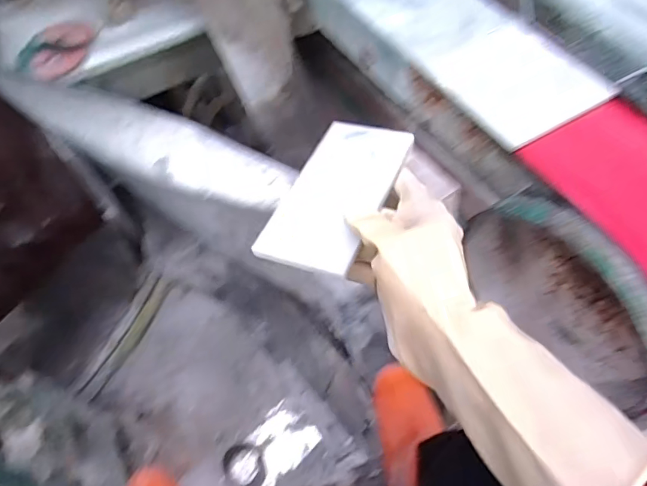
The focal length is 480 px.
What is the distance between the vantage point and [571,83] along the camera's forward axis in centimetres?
55.2

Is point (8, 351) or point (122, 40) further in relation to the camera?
point (8, 351)

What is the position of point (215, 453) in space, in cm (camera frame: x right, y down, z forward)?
(-22.7, 44.2, 101.5)

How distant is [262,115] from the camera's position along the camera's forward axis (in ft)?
2.537

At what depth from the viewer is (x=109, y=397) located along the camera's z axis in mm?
1076

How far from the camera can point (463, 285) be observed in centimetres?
28.1

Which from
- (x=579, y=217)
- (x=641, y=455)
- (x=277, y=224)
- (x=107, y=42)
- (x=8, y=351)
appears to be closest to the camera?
(x=641, y=455)

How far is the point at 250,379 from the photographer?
113.5 centimetres

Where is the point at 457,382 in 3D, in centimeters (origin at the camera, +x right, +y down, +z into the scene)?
(7.5, 7.7, 26.8)

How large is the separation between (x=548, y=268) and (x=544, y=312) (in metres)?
0.061

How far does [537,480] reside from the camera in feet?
0.773

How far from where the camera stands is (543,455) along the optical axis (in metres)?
0.230

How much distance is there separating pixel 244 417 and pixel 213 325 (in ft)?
0.806

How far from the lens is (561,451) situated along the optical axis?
23.0 cm

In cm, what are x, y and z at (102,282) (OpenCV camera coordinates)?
(-57.4, 10.1, 125.2)

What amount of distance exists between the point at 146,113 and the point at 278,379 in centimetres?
70.0

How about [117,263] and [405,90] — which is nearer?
[405,90]

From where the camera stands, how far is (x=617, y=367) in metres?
0.580

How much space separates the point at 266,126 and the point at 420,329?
1.902ft

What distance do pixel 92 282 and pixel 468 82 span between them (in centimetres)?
106.7

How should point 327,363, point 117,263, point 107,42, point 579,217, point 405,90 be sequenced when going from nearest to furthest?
point 579,217 < point 405,90 < point 107,42 < point 327,363 < point 117,263

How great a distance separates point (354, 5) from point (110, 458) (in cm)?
89.1
